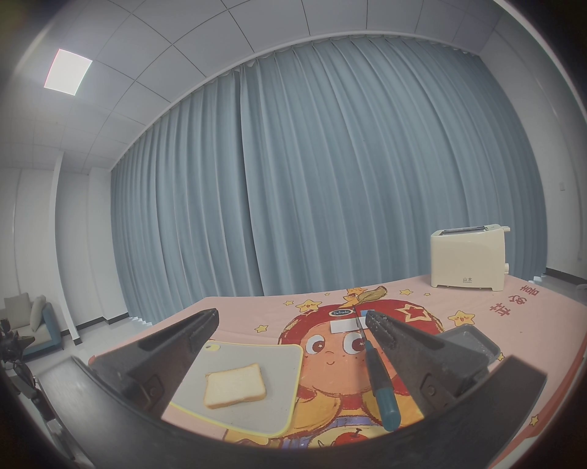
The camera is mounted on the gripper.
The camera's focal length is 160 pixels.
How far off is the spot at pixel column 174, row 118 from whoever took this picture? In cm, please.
About 136.0 centimetres.
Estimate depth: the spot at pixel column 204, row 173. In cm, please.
About 123.4 centimetres.
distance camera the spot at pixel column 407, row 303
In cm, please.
About 34.3 centimetres.
